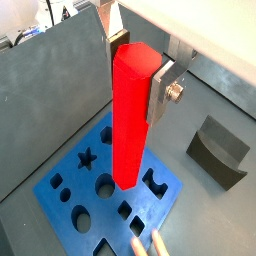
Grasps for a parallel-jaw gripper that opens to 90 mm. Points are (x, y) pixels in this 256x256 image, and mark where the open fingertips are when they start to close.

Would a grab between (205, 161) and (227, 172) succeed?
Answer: No

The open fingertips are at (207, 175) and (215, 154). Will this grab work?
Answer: Yes

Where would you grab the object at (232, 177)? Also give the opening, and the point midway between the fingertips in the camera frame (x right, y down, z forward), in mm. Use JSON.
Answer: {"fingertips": [[229, 164], [233, 192]], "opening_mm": 52, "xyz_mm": [245, 84, 358]}

